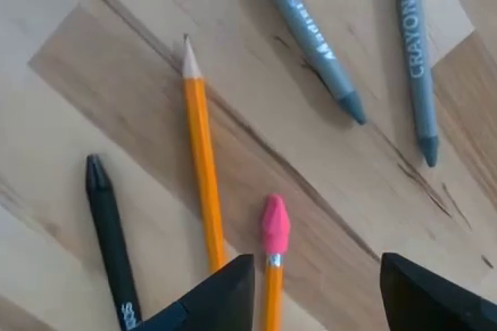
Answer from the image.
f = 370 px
To point right at the loose pencils near (205,148), I need to shift 4 centimetres to the left and 3 centimetres up.
Depth-wise, along the approach, the loose pencils near (205,148) lies in front of the fingers by 4 centimetres.
